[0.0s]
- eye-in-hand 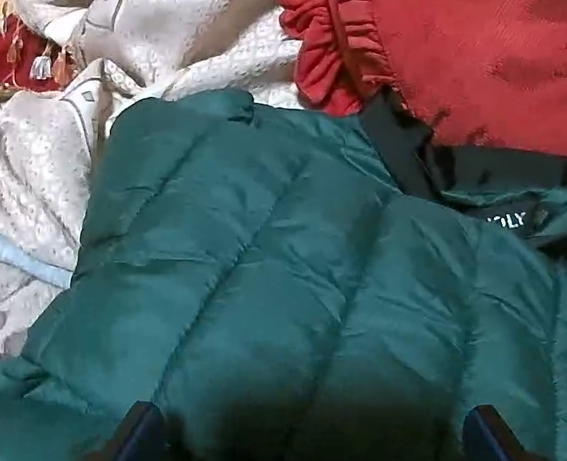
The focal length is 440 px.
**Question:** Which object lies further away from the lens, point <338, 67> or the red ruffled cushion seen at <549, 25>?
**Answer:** point <338, 67>

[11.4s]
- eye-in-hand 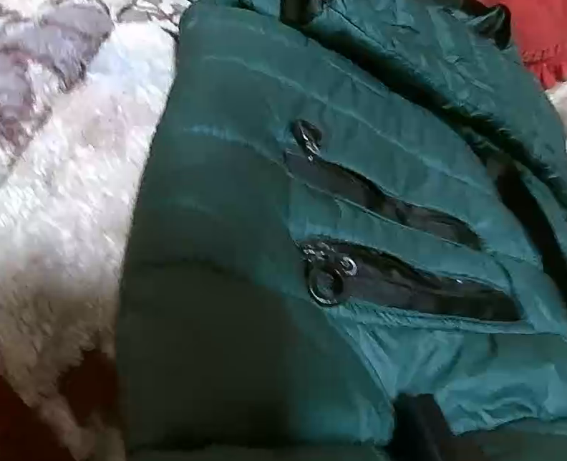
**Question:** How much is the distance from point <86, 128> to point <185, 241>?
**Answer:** 7 cm

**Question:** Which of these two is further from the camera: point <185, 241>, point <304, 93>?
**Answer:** point <304, 93>

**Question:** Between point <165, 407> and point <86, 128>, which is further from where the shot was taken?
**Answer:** point <86, 128>

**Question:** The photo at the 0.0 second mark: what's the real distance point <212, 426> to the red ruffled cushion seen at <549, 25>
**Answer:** 26 cm

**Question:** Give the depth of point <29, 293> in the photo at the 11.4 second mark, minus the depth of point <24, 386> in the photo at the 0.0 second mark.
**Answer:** -2 cm

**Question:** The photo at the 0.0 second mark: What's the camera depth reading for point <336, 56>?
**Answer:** 28 cm

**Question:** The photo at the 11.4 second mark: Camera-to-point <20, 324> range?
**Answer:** 10 cm

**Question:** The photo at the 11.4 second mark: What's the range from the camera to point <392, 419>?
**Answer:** 10 cm

